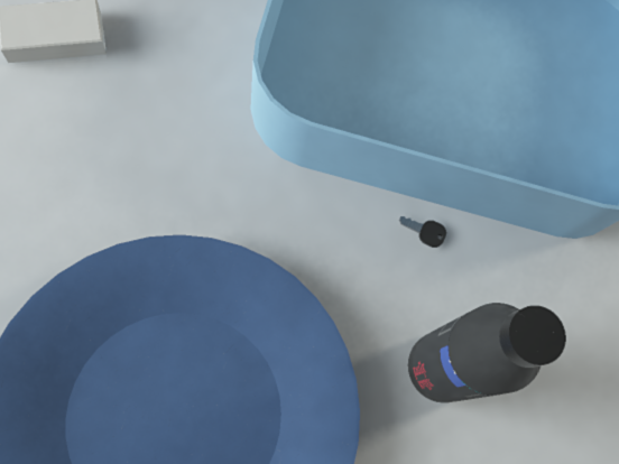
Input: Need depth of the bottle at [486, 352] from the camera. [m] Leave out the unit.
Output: 0.354
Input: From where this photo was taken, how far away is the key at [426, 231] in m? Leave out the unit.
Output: 0.510
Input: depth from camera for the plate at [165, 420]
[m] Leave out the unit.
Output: 0.451
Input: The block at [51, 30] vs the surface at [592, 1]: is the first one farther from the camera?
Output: Nope
